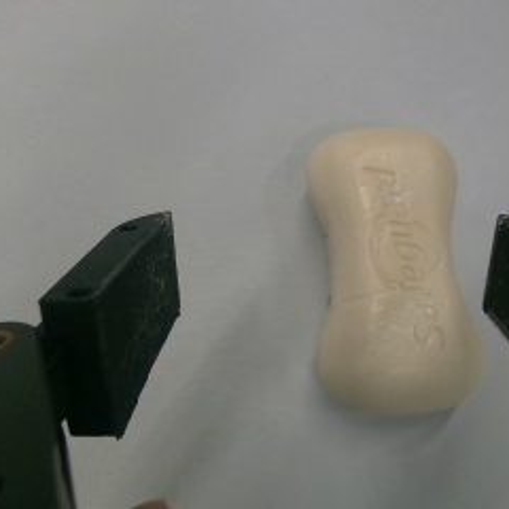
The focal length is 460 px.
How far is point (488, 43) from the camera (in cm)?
19.4
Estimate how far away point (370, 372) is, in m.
0.133
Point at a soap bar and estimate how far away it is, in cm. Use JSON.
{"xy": [397, 361], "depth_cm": 13.2}
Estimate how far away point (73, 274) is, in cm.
7.8
